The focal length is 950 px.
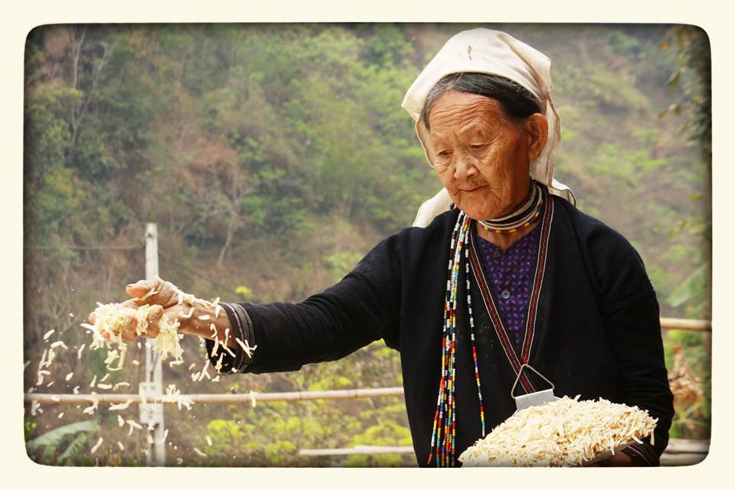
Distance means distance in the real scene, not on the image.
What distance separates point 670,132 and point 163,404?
207cm

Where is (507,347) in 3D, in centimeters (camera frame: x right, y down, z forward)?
(46, 33, 310)

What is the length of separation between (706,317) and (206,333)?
1783 millimetres

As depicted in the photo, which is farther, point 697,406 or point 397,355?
point 397,355

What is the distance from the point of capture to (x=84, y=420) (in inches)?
133

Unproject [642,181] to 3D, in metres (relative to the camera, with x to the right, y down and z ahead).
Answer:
(1.02, -0.24, 3.51)

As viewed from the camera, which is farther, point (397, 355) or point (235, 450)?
point (397, 355)

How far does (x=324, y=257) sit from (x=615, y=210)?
1.14 m

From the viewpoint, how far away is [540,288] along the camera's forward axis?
3.13m

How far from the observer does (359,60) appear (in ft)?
11.9

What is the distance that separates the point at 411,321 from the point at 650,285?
80 centimetres

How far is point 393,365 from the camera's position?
4.16m

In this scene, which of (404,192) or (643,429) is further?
(404,192)

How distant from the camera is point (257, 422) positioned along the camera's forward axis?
353 centimetres

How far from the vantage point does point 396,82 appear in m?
3.61

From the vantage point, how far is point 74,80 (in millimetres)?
3498

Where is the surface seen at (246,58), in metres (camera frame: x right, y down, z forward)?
(-0.46, -0.70, 3.56)

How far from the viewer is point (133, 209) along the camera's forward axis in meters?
3.56

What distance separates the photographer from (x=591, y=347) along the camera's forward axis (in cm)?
310

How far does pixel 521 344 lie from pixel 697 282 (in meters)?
0.78

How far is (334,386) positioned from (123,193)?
116 cm
